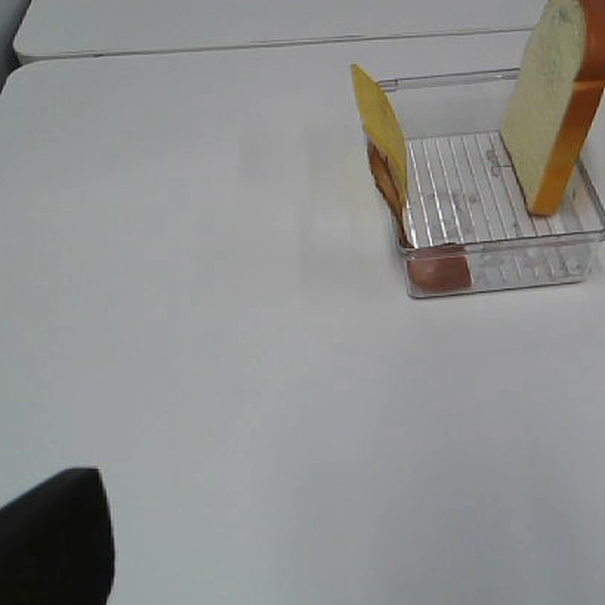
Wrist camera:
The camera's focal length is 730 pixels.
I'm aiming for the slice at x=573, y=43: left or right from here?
Right.
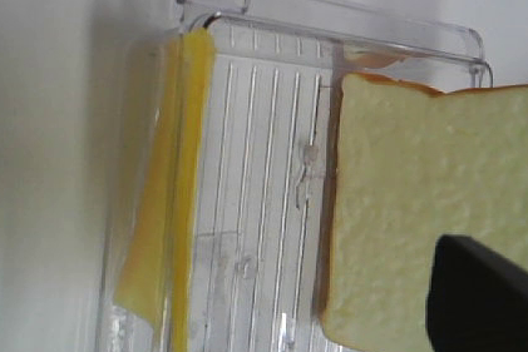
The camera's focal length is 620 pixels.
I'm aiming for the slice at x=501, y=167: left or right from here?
Right.
